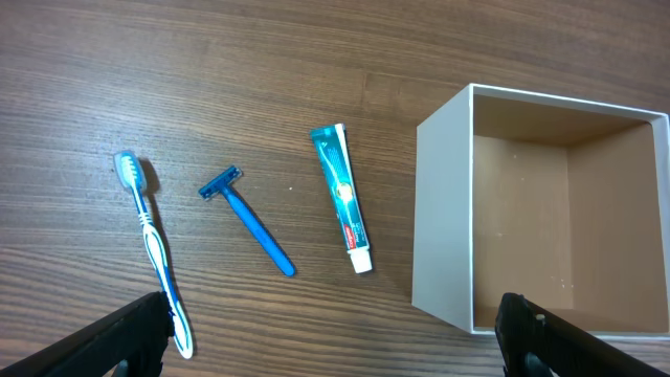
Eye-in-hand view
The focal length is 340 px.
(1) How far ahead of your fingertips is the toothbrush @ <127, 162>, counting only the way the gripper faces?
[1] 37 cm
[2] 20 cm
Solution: 2
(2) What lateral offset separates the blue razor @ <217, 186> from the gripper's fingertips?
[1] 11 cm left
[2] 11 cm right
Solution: 1
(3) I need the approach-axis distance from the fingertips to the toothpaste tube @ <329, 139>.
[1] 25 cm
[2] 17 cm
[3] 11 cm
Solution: 1
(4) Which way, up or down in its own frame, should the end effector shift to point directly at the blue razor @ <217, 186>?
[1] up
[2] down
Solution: 2
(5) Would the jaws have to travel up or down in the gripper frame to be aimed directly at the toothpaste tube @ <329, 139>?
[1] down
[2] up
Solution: 1
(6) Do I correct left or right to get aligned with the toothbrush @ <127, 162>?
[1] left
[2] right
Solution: 1
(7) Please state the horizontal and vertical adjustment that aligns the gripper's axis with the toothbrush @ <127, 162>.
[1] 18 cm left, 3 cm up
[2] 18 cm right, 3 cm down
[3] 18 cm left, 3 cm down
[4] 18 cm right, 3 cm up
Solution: 3
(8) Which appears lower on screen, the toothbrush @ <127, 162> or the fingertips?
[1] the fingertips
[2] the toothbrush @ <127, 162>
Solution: 1
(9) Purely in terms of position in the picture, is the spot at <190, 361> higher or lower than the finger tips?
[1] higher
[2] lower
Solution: 2
